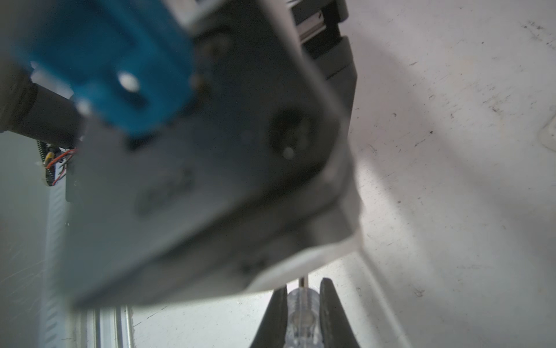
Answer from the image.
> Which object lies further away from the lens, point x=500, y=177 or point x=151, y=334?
point x=151, y=334
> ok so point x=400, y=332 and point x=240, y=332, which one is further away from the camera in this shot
point x=240, y=332
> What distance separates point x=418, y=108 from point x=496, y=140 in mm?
62 millimetres
